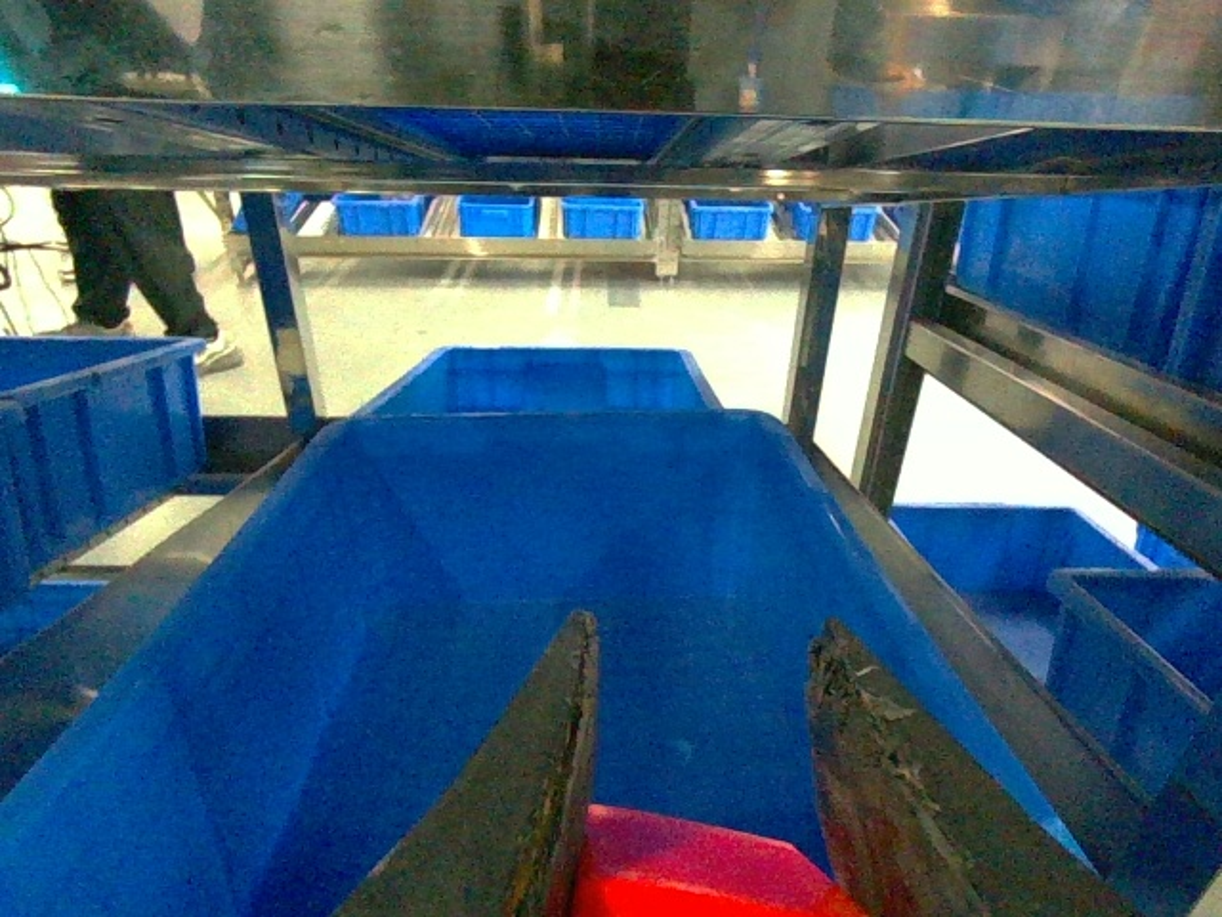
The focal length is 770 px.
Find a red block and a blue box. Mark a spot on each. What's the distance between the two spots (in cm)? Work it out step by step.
Red block: at (646, 864), depth ≈ 7.7 cm
Blue box: at (461, 381), depth ≈ 99.3 cm
Gap in the image plane ≈ 26.5 cm
Depth gap = 99.3 − 7.7 = 91.6 cm
Straight-line distance = √(gap in the image plane² + depth gap²) = √(26.5² + 91.6²) = 95.4 cm
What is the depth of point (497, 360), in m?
1.01
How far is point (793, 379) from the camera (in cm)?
101.4
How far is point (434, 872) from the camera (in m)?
0.06
